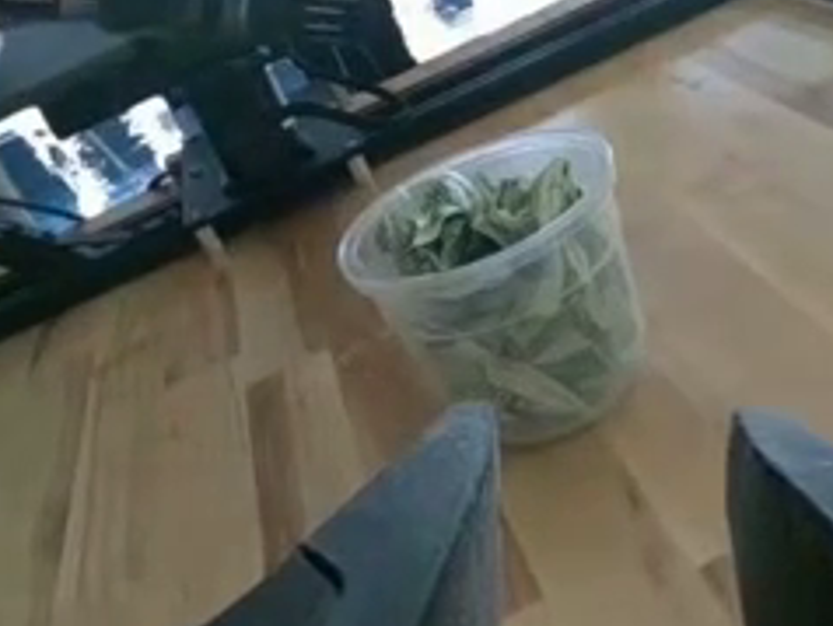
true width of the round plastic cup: 83 millimetres
